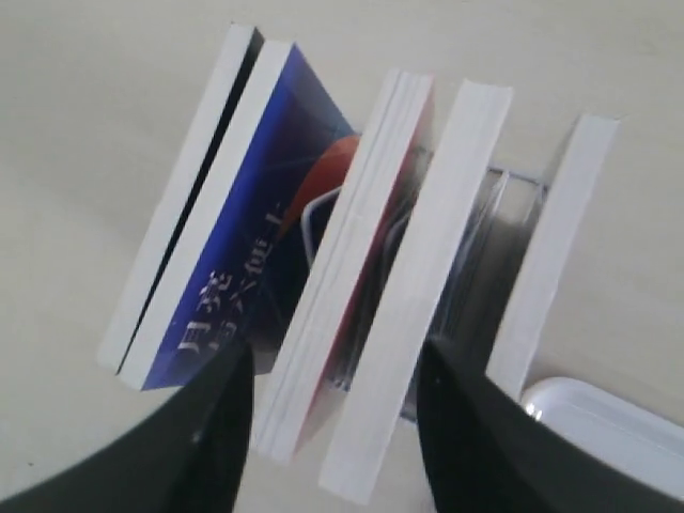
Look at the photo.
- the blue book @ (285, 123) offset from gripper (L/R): left by 2.0 cm
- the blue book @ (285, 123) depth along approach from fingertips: 11.6 cm
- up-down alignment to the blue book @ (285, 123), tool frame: up by 3.9 cm
